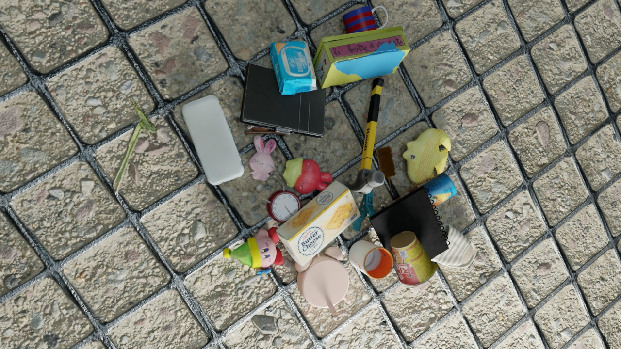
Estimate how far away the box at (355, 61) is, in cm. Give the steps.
Endpoints: (313, 66), (409, 46)
Real size ≈ 24.6 cm
Size in pixels = √((409 - 313)² + (66 - 46)²) = 98 px
Focal length ≈ 450 px
Depth = focal length × real size / size in pixels = 450 × 24.6 / 98 = 113.0 cm
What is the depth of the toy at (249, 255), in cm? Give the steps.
Endpoints: (223, 257), (277, 228)
Real size ≈ 15.0 cm
Size in pixels = √((277 - 223)² + (257 - 228)²) = 61 px
Depth = focal length × real size / size in pixels = 450 × 15.0 / 61 = 110.7 cm
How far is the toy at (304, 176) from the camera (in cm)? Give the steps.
Endpoints: (282, 176), (331, 176)
Real size ≈ 12.6 cm
Size in pixels = 331 - 282 = 49 px
Depth = focal length × real size / size in pixels = 450 × 12.6 / 49 = 115.7 cm
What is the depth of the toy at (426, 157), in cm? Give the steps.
Endpoints: (406, 167), (450, 141)
Real size ≈ 14.0 cm
Size in pixels = √((450 - 406)² + (167 - 141)²) = 51 px
Depth = focal length × real size / size in pixels = 450 × 14.0 / 51 = 123.5 cm
